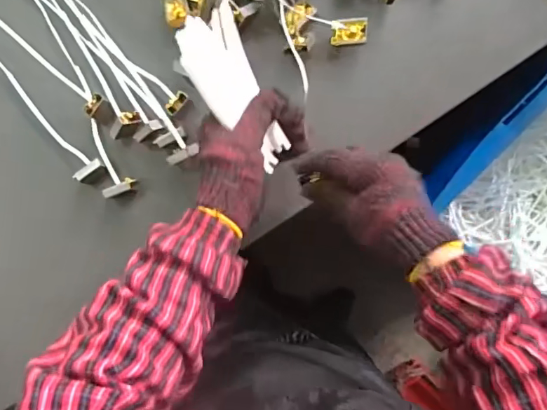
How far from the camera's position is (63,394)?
305mm

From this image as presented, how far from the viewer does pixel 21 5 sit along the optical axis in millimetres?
525

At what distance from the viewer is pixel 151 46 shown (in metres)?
0.540

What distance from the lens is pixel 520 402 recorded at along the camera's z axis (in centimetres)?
33.4

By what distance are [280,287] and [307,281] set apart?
0.257ft

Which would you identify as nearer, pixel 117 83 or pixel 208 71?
pixel 208 71

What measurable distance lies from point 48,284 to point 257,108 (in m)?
0.585

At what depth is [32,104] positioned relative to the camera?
526mm

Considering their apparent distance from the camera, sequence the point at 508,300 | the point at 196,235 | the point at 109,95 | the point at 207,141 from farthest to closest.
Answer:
the point at 109,95 → the point at 207,141 → the point at 196,235 → the point at 508,300

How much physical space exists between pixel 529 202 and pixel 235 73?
595mm

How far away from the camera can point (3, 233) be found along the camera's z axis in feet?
2.490

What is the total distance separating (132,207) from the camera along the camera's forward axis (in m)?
0.545

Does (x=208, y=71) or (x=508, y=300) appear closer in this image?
(x=508, y=300)

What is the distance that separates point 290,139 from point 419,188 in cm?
13.4

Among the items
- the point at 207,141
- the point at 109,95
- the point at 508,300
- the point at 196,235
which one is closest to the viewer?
the point at 508,300

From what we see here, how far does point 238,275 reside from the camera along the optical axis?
0.416m

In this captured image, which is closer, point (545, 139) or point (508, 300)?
point (508, 300)

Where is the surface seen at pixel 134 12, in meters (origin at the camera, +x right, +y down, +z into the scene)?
(-0.158, -0.218, 0.540)

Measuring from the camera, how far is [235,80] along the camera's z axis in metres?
0.440

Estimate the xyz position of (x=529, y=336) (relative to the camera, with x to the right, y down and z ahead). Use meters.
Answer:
(0.185, 0.096, 0.350)

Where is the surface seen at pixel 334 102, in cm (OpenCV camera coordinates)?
(6.8, -11.4, 54.2)

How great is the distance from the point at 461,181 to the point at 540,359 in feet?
1.109

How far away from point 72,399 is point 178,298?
0.110 meters
